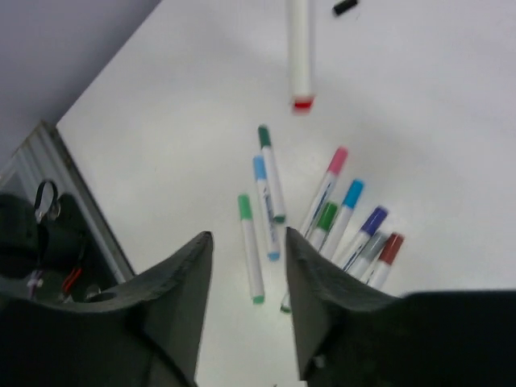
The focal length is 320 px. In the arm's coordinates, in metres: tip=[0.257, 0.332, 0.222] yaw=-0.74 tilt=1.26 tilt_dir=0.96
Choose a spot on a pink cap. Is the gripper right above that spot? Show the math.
Pink cap: pixel (341, 153)
Spot straight below the gripper: (330, 277)
Error right in the picture ≈ 0.026 m
Error up in the picture ≈ 0.126 m
Picture right, in the arm's axes = (cos(yaw), sin(yaw)) = (cos(-0.74), sin(-0.74)) = (0.738, -0.674)
Picture up, in the arm's axes = (-sin(yaw), cos(yaw)) = (0.674, 0.738)
Move = error right × picture right + error up × picture up = 0.026 × (0.738, -0.674) + 0.126 × (0.674, 0.738) = (0.104, 0.075) m
Goal = tip + move = (0.257, 0.332) + (0.104, 0.075) = (0.361, 0.407) m
Distance to move = √(0.104² + 0.075²) = 0.128 m
Lined up (within 0.02 m)? 0.128 ≥ 0.02, so no
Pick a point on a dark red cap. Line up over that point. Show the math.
Dark red cap: pixel (395, 241)
Spot straight below the gripper: (330, 277)
Error right in the picture ≈ 0.065 m
Error up in the picture ≈ 0.028 m
Picture right, in the arm's axes = (cos(yaw), sin(yaw)) = (cos(-0.74), sin(-0.74)) = (0.738, -0.674)
Picture up, in the arm's axes = (-sin(yaw), cos(yaw)) = (0.674, 0.738)
Move = error right × picture right + error up × picture up = 0.065 × (0.738, -0.674) + 0.028 × (0.674, 0.738) = (0.067, -0.023) m
Goal = tip + move = (0.257, 0.332) + (0.067, -0.023) = (0.324, 0.309) m
Distance to move = √(0.067² + (-0.023)²) = 0.071 m
Lined up before moving (within 0.02 m)? 0.071 ≥ 0.02, so no
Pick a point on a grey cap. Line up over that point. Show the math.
Grey cap: pixel (375, 245)
Spot straight below the gripper: (330, 277)
Error right in the picture ≈ 0.046 m
Error up in the picture ≈ 0.026 m
Picture right, in the arm's axes = (cos(yaw), sin(yaw)) = (cos(-0.74), sin(-0.74)) = (0.738, -0.674)
Picture up, in the arm's axes = (-sin(yaw), cos(yaw)) = (0.674, 0.738)
Move = error right × picture right + error up × picture up = 0.046 × (0.738, -0.674) + 0.026 × (0.674, 0.738) = (0.051, -0.012) m
Goal = tip + move = (0.257, 0.332) + (0.051, -0.012) = (0.308, 0.320) m
Distance to move = √(0.051² + (-0.012)²) = 0.052 m
Lined up before moving (within 0.02 m)? 0.052 ≥ 0.02, so no
